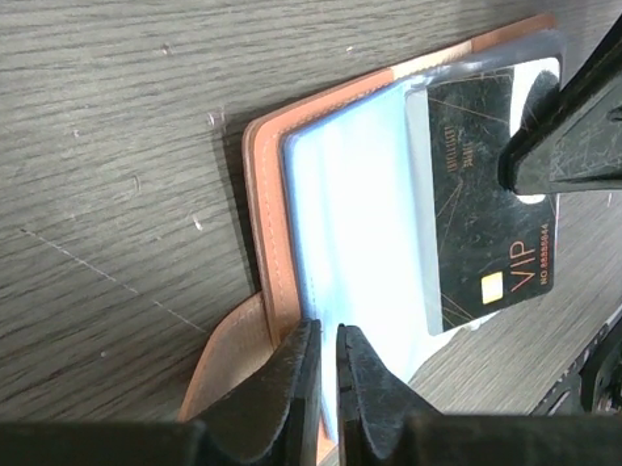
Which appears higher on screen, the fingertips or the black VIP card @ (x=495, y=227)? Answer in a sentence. In the picture, the black VIP card @ (x=495, y=227) appears higher than the fingertips.
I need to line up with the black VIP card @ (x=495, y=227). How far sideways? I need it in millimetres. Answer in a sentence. The side-to-side move that centers the gripper on the black VIP card @ (x=495, y=227) is 57 millimetres right.
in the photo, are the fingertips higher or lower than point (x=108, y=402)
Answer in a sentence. The fingertips are higher in the photo.
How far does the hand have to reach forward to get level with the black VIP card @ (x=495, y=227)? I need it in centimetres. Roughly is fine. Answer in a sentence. The axial distance from the jaws to the black VIP card @ (x=495, y=227) is 5 centimetres.
